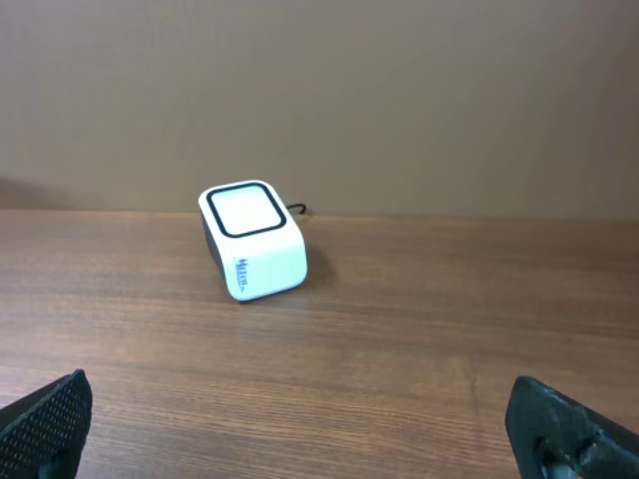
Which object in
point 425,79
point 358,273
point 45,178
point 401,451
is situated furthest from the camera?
point 45,178

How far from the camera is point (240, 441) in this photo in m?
0.30

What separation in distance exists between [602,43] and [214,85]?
0.46m

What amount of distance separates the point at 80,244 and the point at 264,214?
0.29m

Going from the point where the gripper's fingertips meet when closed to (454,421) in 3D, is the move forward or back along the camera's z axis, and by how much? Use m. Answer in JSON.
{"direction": "forward", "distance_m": 0.216}

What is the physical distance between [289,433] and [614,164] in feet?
1.71

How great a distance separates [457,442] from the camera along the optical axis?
29.5 cm

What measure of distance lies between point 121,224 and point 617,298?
0.63 meters

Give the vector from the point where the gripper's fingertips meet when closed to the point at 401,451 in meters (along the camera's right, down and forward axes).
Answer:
(0.059, 0.107, 0.195)

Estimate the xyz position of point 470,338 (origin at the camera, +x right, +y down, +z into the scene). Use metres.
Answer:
(0.133, 0.088, 0.388)

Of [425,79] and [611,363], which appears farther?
[425,79]

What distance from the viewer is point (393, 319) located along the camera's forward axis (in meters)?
0.42

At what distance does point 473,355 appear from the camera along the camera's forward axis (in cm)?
36.9

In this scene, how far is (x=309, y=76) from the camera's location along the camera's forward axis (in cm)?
54.8

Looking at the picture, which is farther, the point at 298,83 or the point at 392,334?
the point at 298,83

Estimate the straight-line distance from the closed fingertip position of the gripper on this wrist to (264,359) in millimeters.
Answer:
286

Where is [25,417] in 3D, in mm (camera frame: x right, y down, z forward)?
(-50, 30, 71)

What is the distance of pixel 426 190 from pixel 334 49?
223mm

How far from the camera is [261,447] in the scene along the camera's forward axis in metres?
0.29

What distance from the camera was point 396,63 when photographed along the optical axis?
0.53 metres

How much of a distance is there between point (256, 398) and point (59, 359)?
18.8 cm

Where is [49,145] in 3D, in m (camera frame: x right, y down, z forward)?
(-0.416, -0.145, 0.643)

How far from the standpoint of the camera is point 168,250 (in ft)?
1.82

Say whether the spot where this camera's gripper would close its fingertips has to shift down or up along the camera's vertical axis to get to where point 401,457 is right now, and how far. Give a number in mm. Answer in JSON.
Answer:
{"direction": "down", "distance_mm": 108}

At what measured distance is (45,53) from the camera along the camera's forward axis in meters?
0.57

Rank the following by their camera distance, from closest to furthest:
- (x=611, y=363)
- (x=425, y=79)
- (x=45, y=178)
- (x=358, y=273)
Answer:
(x=611, y=363) → (x=358, y=273) → (x=425, y=79) → (x=45, y=178)

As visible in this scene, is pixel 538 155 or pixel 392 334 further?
pixel 538 155
